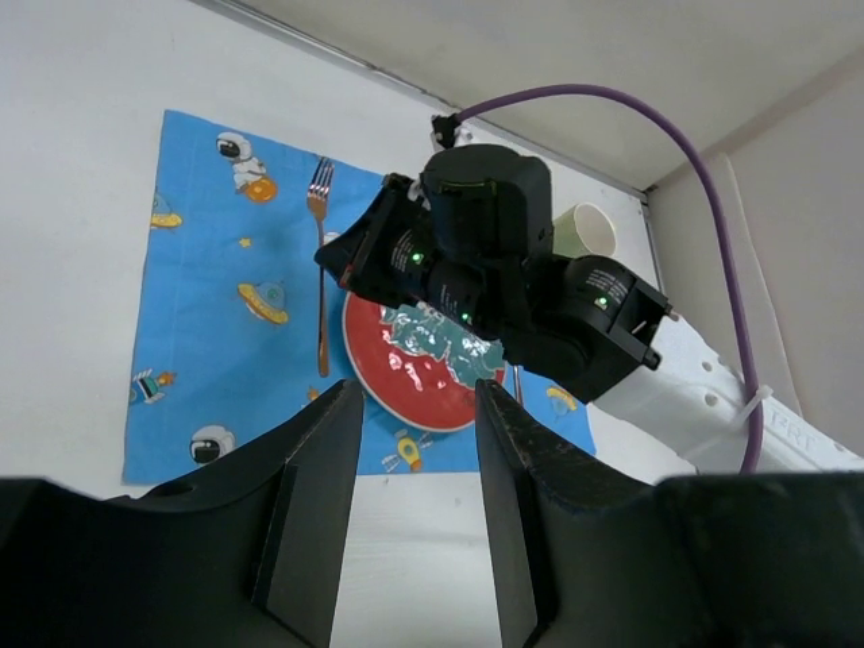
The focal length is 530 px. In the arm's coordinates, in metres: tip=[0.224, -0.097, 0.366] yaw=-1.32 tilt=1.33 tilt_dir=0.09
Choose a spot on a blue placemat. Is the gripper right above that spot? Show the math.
Blue placemat: pixel (226, 343)
Going straight down, the gripper lands at: (192, 494)
Error right in the image ≈ 0.007 m
Error up in the image ≈ 0.132 m
Image right, in the arm's axes = (cos(yaw), sin(yaw)) = (cos(-1.32), sin(-1.32)) = (0.248, -0.969)
Image up, in the arm's axes = (-sin(yaw), cos(yaw)) = (0.969, 0.248)
Move = error right · image right + error up · image up = 0.007 · (0.248, -0.969) + 0.132 · (0.969, 0.248) = (0.130, 0.026) m
Goal = tip + move = (0.224, -0.097) + (0.130, 0.026) = (0.354, -0.071) m
Distance to move = √(0.130² + 0.026²) = 0.133 m
Lined up (within 0.02 m)? 0.133 ≥ 0.02, so no
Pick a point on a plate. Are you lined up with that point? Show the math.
Plate: pixel (419, 363)
Going straight down, the gripper lands at: (192, 494)
Error right in the image ≈ 0.210 m
Error up in the image ≈ 0.148 m
Image right, in the arm's axes = (cos(yaw), sin(yaw)) = (cos(-1.32), sin(-1.32)) = (0.248, -0.969)
Image up, in the arm's axes = (-sin(yaw), cos(yaw)) = (0.969, 0.248)
Move = error right · image right + error up · image up = 0.210 · (0.248, -0.969) + 0.148 · (0.969, 0.248) = (0.195, -0.167) m
Goal = tip + move = (0.224, -0.097) + (0.195, -0.167) = (0.419, -0.264) m
Distance to move = √(0.195² + (-0.167)²) = 0.257 m
Lined up (within 0.02 m)? 0.257 ≥ 0.02, so no
